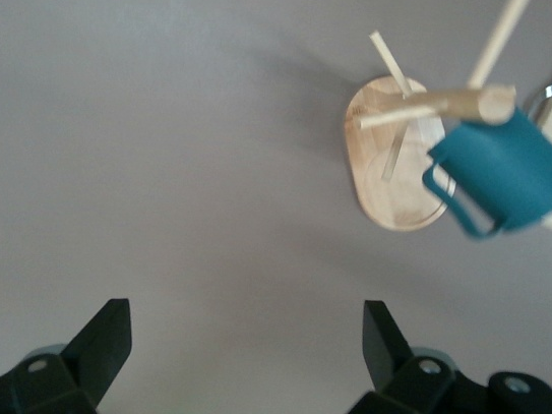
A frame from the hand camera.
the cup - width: 90 millimetres
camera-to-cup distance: 305 millimetres
